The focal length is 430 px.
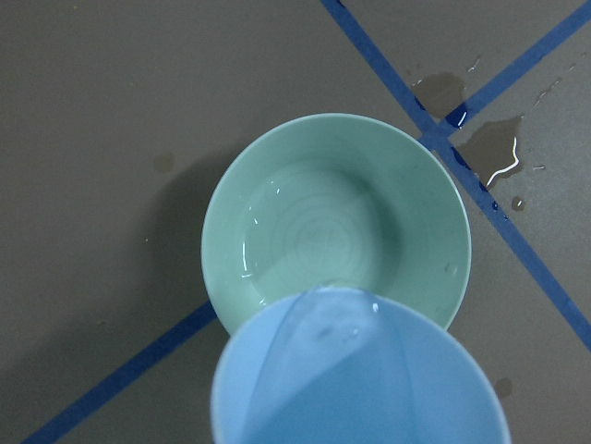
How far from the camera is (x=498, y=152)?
24.3cm

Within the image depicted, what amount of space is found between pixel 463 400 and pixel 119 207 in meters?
0.181

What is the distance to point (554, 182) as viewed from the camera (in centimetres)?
24.5

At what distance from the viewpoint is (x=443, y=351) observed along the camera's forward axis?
158mm

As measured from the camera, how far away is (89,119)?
0.223 m

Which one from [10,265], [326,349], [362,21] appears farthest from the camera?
[362,21]

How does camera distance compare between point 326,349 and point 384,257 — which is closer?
point 326,349

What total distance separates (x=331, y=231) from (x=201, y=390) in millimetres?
106

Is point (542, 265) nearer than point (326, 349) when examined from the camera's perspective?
No

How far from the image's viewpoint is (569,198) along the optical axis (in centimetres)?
24.6

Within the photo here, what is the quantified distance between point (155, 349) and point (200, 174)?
0.093 m

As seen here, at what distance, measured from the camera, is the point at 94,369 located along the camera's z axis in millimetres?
215

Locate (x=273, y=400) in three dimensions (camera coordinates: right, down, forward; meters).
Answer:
(-0.008, 0.068, 0.162)

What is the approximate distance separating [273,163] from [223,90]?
0.056 metres

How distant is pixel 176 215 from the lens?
0.735 feet

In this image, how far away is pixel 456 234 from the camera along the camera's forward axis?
0.196 meters

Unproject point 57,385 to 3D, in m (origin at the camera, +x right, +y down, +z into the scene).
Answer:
(-0.119, 0.083, 0.213)

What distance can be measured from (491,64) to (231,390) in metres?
0.225

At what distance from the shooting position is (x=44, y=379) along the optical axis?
0.698 feet

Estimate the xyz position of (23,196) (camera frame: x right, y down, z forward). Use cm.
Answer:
(-13.9, -1.2, 21.8)

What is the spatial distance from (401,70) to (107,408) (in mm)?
238

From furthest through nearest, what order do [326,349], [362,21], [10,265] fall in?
[362,21], [10,265], [326,349]
